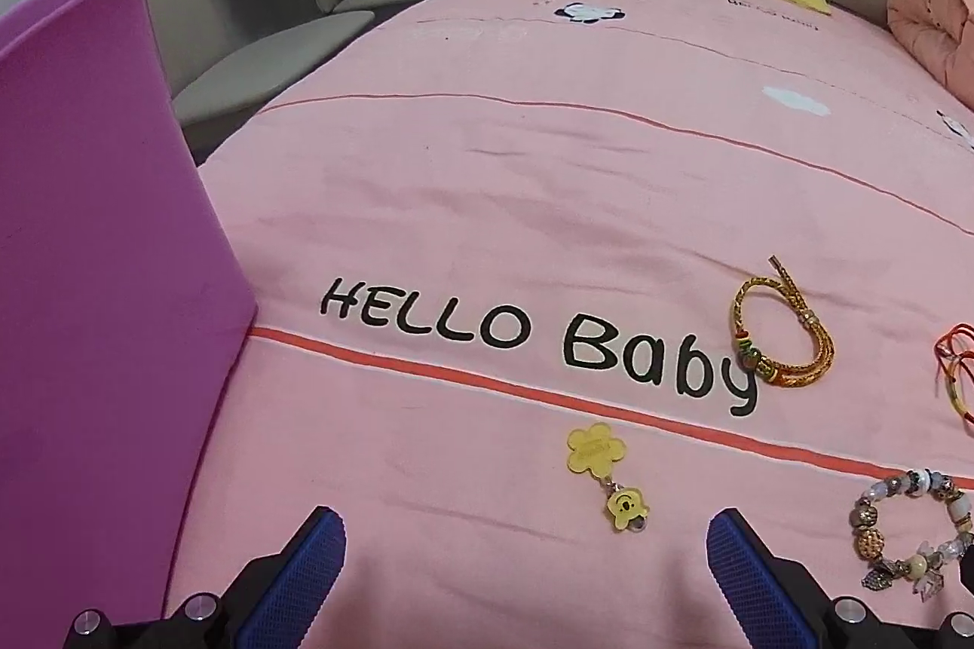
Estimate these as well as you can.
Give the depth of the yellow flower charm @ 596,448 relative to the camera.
The depth of the yellow flower charm @ 596,448 is 6.3 inches.
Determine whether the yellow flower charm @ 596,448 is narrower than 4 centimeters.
yes
